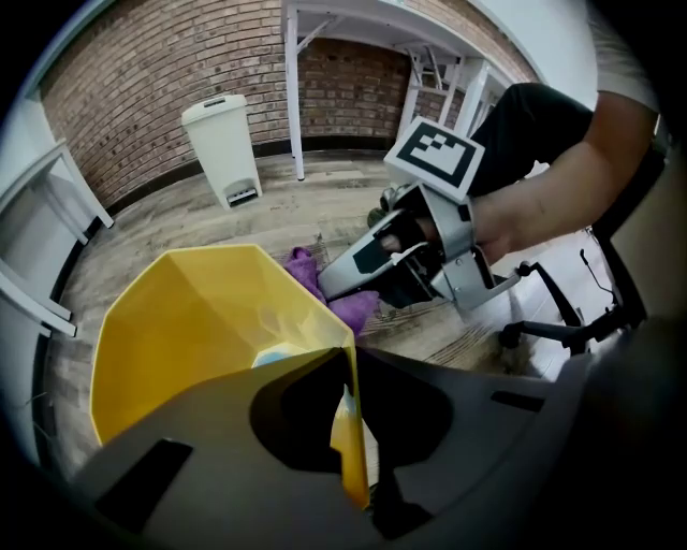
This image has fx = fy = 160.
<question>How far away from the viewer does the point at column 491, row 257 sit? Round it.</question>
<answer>12 cm</answer>
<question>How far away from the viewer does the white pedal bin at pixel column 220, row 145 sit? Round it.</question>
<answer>37 cm</answer>
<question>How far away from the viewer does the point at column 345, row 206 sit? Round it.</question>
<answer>61 cm</answer>
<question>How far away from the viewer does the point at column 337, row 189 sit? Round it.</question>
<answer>68 cm</answer>
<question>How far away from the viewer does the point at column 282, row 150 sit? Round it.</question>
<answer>89 cm</answer>
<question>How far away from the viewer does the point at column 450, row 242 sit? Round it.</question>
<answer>10 cm</answer>
